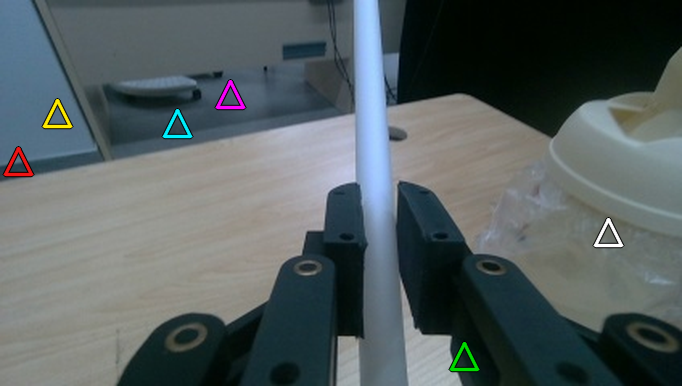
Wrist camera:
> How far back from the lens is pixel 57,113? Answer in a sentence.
Looking through the camera, pixel 57,113 is about 1.23 m away.
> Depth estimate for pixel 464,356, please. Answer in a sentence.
Pixel 464,356 has a depth from the camera of 0.07 m.
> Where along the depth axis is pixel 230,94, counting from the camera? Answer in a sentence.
The distance between the camera and pixel 230,94 comes out to 1.97 m.
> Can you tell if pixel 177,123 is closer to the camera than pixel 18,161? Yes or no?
no
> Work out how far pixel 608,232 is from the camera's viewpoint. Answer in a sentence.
From the viewpoint of this photo, pixel 608,232 is 0.25 m away.
